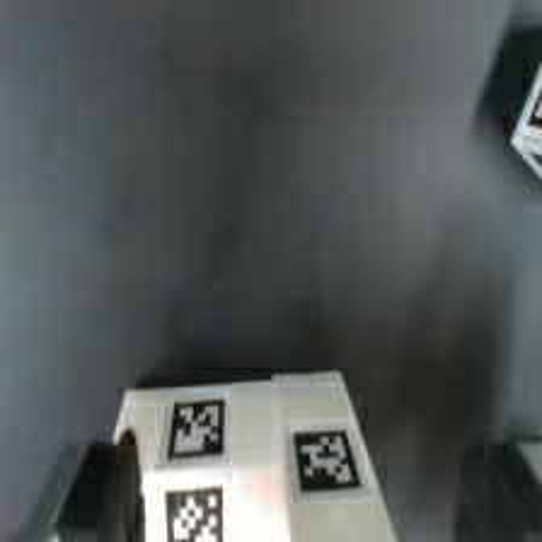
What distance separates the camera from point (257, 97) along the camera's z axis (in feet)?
0.478

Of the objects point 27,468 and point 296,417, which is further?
point 27,468

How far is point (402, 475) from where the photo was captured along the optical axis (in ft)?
0.591

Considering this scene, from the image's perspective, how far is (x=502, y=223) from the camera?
0.164 m

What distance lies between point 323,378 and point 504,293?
0.084 meters

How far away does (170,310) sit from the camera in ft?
0.511

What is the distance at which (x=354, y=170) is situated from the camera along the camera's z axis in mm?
154

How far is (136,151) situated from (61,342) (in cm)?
5.4

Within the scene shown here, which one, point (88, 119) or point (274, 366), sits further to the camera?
point (274, 366)

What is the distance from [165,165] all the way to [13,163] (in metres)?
0.055

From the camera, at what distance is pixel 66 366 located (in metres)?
0.155

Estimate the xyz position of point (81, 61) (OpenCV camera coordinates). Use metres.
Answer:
(-0.070, -0.041, 0.138)

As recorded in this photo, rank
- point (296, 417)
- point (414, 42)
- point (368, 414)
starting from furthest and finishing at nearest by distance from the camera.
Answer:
point (368, 414) → point (414, 42) → point (296, 417)

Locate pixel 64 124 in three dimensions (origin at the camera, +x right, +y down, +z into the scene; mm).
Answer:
(-77, -29, 140)

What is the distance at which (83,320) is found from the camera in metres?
0.153

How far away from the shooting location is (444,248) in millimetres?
163

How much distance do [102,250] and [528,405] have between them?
0.193 metres

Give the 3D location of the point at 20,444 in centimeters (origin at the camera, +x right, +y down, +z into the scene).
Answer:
(-10.5, 4.1, 15.8)

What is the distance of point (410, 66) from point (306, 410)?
3.35 inches

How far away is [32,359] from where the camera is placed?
0.502 feet

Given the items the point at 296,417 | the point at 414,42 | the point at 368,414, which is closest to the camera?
the point at 296,417

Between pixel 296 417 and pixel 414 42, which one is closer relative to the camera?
pixel 296 417

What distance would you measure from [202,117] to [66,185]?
5.3cm
